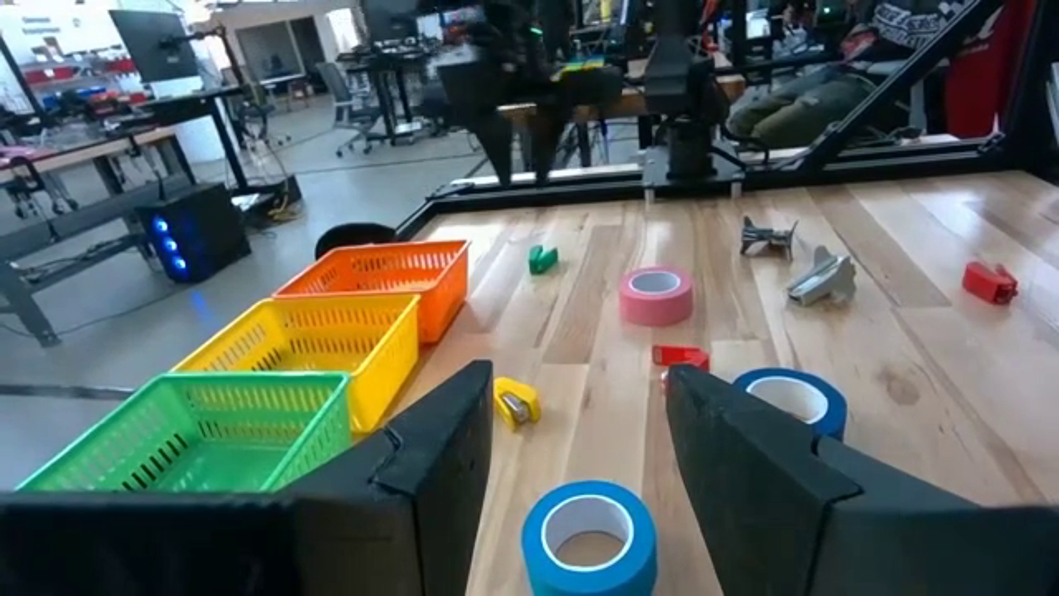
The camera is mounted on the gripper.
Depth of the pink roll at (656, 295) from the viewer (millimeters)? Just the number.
432

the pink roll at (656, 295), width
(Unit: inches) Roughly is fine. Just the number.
2

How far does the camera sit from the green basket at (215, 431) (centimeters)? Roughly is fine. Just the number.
37

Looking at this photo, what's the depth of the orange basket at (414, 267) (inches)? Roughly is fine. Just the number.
21

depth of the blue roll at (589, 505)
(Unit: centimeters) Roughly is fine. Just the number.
26

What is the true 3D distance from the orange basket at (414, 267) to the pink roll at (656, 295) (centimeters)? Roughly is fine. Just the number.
24

